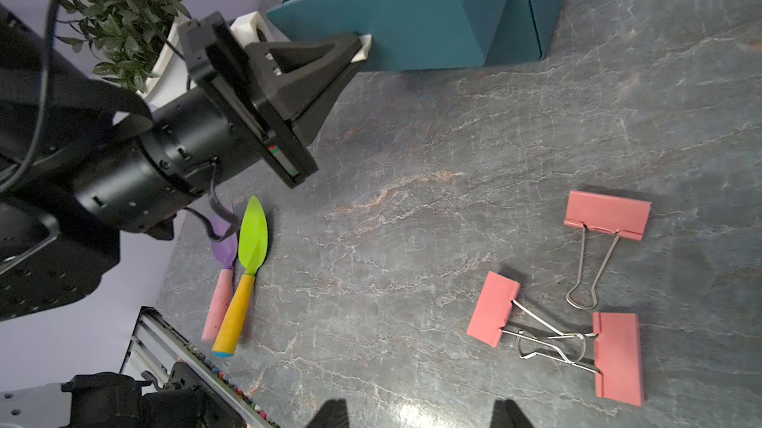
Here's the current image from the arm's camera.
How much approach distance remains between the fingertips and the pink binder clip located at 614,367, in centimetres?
Around 8.2 cm.
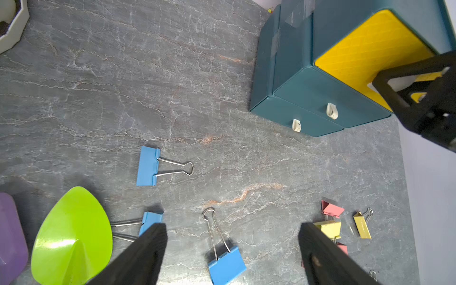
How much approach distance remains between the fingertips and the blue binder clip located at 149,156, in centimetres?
Around 13.3 cm.
